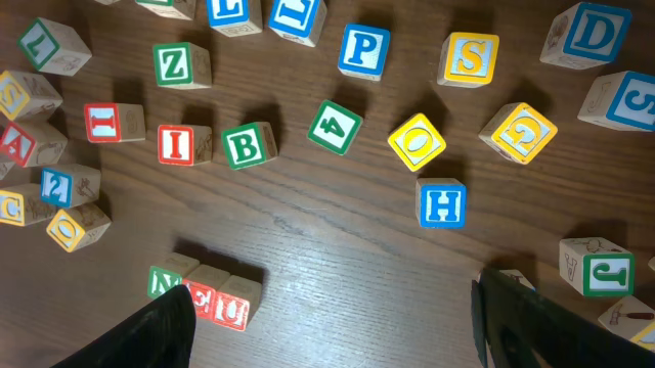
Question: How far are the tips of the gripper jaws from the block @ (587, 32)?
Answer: ~22.7 cm

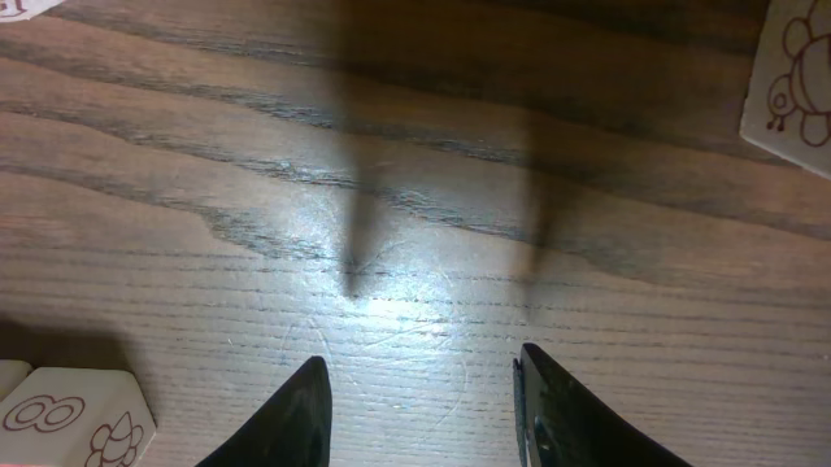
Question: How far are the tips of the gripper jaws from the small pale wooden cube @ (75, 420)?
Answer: ~9.7 cm

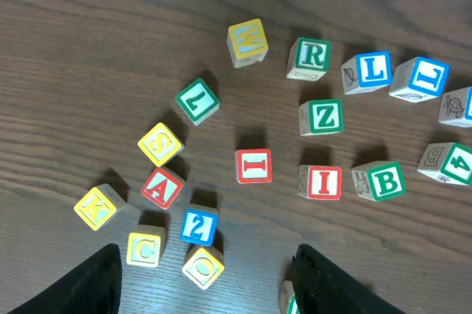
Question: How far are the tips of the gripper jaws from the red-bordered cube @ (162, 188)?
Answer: ~17.1 cm

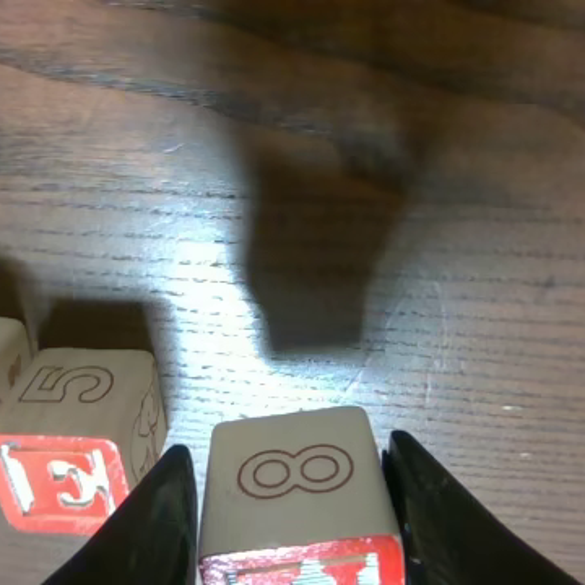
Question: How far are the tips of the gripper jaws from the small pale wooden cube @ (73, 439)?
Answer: ~4.3 cm

